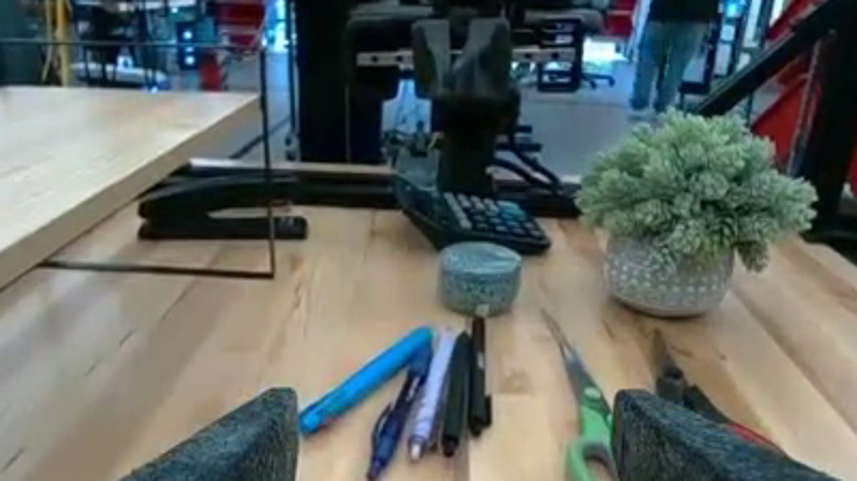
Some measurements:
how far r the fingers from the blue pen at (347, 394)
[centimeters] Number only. 29.5
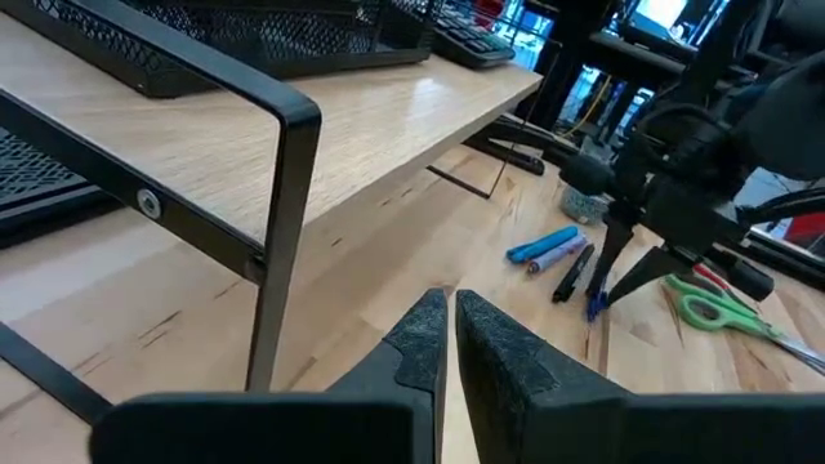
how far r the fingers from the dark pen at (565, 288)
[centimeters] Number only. 29.6
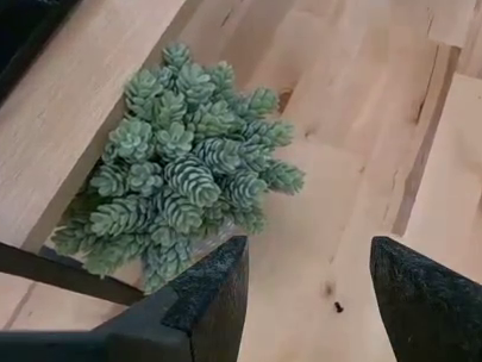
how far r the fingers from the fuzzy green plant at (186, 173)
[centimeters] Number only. 9.2
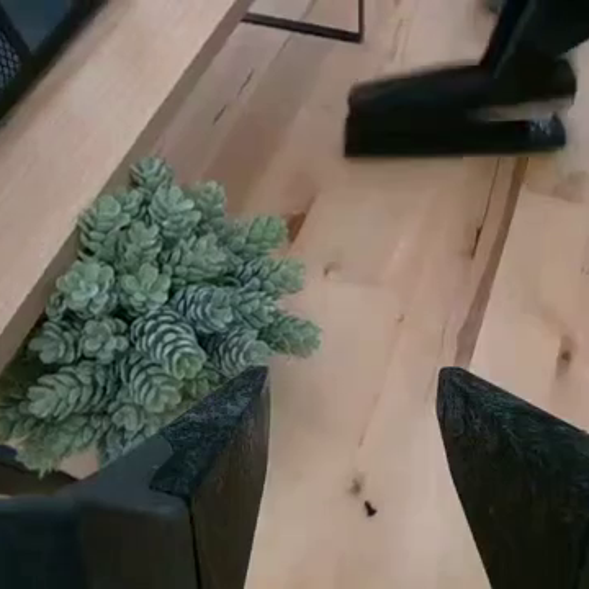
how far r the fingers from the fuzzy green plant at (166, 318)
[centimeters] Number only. 10.5
